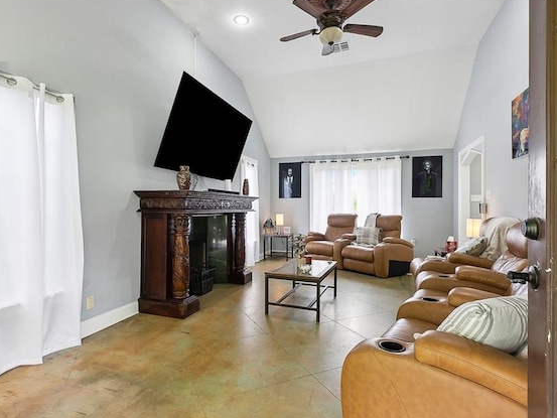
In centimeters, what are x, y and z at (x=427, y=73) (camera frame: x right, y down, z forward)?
(237, -217, 501)

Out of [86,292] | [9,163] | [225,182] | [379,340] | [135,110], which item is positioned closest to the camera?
[379,340]

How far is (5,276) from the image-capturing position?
2006 millimetres

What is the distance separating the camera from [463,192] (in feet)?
18.4

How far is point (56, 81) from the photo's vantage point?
2.41 meters

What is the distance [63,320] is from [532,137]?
3.03 metres

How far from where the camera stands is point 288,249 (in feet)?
23.1

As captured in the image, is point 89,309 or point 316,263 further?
point 316,263

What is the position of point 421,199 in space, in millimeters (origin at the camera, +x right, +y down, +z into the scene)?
(2919, -185, 6445)

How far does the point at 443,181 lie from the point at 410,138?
1.10 m

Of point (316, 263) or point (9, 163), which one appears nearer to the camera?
point (9, 163)

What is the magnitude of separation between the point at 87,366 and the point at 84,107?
207cm

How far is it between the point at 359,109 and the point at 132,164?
4258mm

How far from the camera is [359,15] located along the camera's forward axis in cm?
371

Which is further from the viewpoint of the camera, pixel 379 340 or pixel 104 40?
pixel 104 40

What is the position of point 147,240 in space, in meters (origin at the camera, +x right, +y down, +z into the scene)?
(-1.39, 0.33, 3.26)

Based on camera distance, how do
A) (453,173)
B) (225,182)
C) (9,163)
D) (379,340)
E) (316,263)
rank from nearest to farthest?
1. (379,340)
2. (9,163)
3. (316,263)
4. (225,182)
5. (453,173)

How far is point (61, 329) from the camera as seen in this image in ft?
7.77

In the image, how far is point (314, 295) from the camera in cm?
392

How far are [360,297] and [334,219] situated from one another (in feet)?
8.80

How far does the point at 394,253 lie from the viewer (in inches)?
199

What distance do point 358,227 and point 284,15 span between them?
4.18 meters

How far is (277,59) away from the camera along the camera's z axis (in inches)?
191
